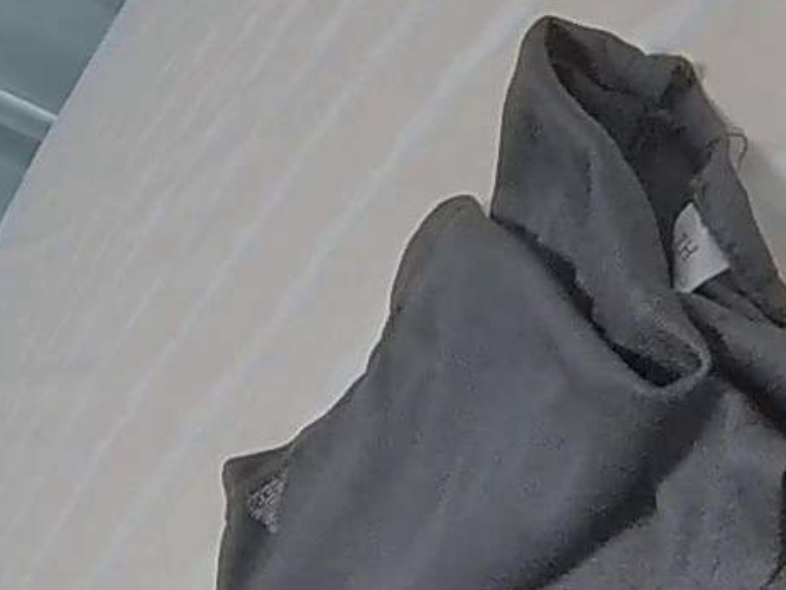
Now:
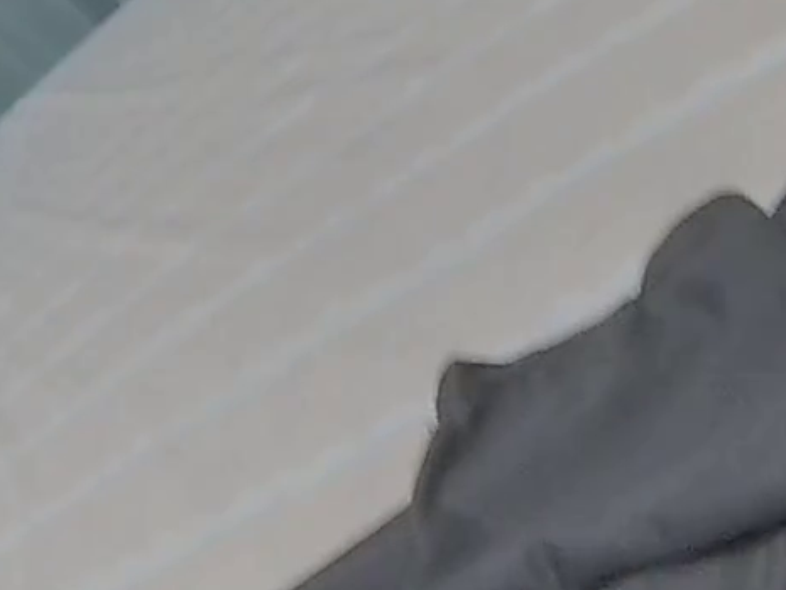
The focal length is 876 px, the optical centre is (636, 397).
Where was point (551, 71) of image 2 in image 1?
[329, 113]
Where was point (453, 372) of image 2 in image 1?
[236, 474]
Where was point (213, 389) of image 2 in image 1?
[118, 524]
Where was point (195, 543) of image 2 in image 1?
out of view
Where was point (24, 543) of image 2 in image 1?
out of view
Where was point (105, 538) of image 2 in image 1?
out of view
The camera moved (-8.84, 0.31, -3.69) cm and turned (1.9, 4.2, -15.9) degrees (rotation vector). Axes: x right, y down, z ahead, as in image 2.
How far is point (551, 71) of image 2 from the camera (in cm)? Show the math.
Same point in image 1: (329, 113)
Lens distortion: too large to triangulate
Estimated depth ≈ 41.3 cm
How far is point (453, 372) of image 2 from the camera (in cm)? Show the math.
Same point in image 1: (236, 474)
Lens distortion: too large to triangulate
Estimated depth ≈ 29.0 cm
